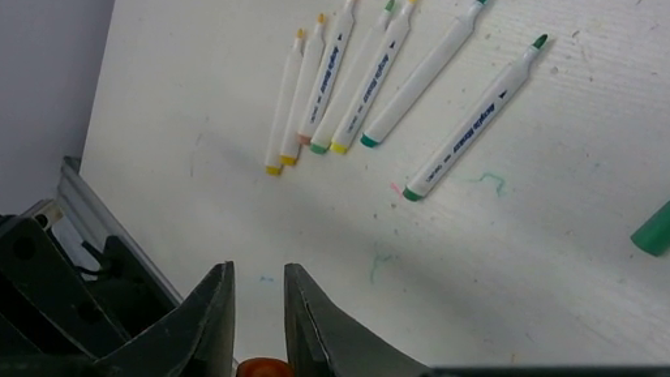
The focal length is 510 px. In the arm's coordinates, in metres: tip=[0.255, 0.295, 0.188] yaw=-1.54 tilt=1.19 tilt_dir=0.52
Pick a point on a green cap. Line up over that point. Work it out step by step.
Green cap: at (651, 239)
Where the gripper would land: (523, 242)
Error right in the image ~ 0.057 m
Error up in the image ~ 0.002 m
Image right, in the arm's axes = (cos(yaw), sin(yaw)) = (cos(-1.54), sin(-1.54)) = (0.031, -1.000)
Image up, in the arm's axes = (-sin(yaw), cos(yaw)) = (1.000, 0.031)
Move = error right * image right + error up * image up = 0.057 * (0.031, -1.000) + 0.002 * (1.000, 0.031) = (0.004, -0.057) m
New position = tip + move = (0.255, 0.295) + (0.004, -0.057) = (0.259, 0.238) m
Length of the move = sqrt(0.004**2 + (-0.057)**2) = 0.057 m
Lined up before moving (within 0.02 m)? 0.057 >= 0.02, so no
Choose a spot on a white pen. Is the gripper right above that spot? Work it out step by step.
White pen: at (515, 73)
Where the gripper would land: (523, 242)
Error right in the image ~ 0.005 m
Error up in the image ~ 0.086 m
Image right, in the arm's axes = (cos(yaw), sin(yaw)) = (cos(-1.54), sin(-1.54)) = (0.031, -1.000)
Image up, in the arm's axes = (-sin(yaw), cos(yaw)) = (1.000, 0.031)
Move = error right * image right + error up * image up = 0.005 * (0.031, -1.000) + 0.086 * (1.000, 0.031) = (0.086, -0.002) m
New position = tip + move = (0.255, 0.295) + (0.086, -0.002) = (0.341, 0.293) m
Length of the move = sqrt(0.086**2 + (-0.002)**2) = 0.086 m
Lined up (within 0.02 m)? 0.086 >= 0.02, so no
